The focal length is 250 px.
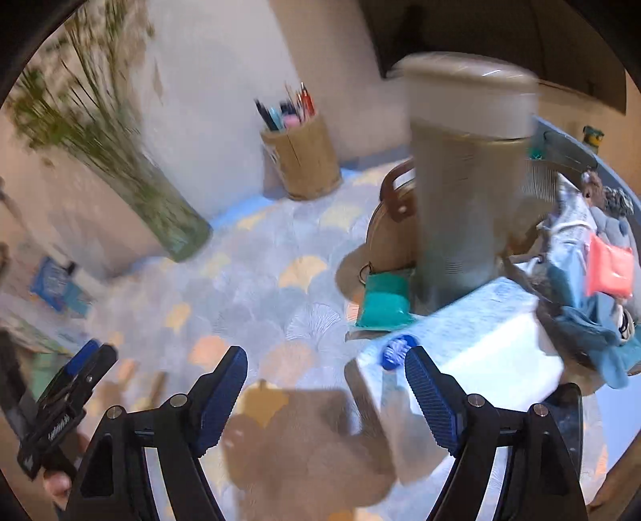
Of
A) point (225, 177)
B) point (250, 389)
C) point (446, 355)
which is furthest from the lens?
point (225, 177)

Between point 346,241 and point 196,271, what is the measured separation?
0.762ft

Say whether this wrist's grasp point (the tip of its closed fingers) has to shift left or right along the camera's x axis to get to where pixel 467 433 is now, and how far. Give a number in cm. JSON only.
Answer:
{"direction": "right", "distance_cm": 4.4}

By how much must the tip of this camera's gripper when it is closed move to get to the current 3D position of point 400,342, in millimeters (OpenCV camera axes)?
(50, 3, 24)

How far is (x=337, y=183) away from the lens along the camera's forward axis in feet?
1.159

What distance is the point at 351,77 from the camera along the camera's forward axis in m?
0.285

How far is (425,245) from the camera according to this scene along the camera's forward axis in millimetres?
162

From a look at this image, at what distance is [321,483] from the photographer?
15.2 centimetres

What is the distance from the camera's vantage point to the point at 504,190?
9.2 centimetres

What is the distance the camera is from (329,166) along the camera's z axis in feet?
1.075

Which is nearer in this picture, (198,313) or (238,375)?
(238,375)

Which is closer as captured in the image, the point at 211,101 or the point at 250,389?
the point at 250,389

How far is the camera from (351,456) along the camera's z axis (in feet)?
0.526

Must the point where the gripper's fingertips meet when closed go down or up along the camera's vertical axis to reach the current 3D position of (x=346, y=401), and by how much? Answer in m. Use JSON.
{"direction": "down", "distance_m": 0.063}

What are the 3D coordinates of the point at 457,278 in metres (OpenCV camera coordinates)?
(0.097, -0.002, 0.158)

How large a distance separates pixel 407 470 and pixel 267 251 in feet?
0.939

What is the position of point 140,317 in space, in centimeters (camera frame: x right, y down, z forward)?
(-30.7, 6.0, 33.5)

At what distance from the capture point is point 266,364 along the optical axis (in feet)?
0.752

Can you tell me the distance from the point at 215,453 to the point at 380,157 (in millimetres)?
486

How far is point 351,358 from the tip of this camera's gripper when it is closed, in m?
0.089

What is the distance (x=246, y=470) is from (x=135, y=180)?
405 mm

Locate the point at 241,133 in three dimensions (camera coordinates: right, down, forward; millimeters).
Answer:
(-127, -235, 329)

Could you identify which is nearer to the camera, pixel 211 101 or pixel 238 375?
pixel 238 375

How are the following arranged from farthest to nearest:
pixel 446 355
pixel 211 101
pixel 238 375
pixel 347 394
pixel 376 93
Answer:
pixel 376 93 > pixel 211 101 > pixel 347 394 > pixel 446 355 > pixel 238 375

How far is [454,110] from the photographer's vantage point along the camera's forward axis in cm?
7.0

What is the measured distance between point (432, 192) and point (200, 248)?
37.1 cm

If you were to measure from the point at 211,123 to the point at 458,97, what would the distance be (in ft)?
1.211
